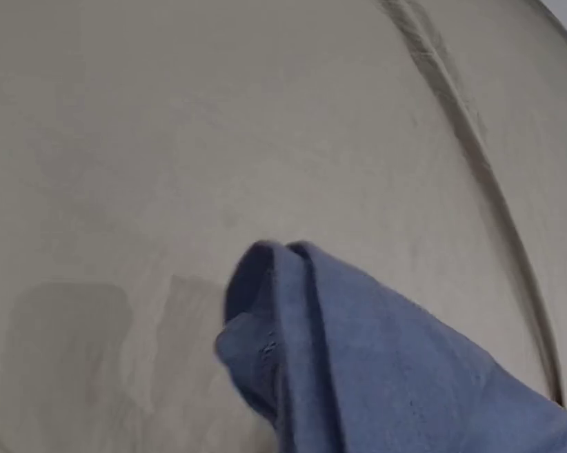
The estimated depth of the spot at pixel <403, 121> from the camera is 30 centimeters.
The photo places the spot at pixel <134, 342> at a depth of 16 centimeters.
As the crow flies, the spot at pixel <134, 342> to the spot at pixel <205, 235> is 6 centimeters.
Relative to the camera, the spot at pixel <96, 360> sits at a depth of 15 centimeters.
